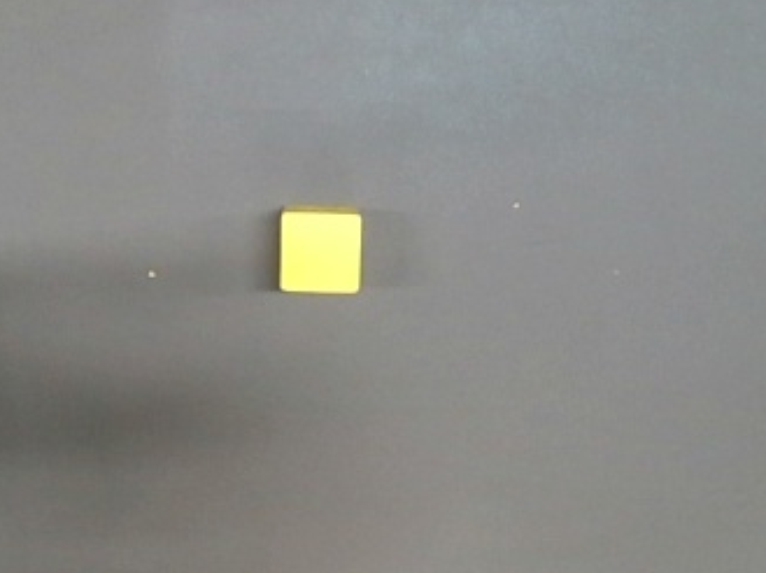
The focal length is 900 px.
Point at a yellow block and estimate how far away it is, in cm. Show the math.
Pixel: (320, 236)
Edge pixels: (321, 208), (321, 292)
Span in the image = 292 - 208 = 84 px
Actual span ~ 5.2 cm
Depth = focal length * actual span / span in the image = 900 * 5.2 / 84 = 55.7 cm
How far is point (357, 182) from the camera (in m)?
0.60
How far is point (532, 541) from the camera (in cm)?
65.2
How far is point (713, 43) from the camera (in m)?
0.57
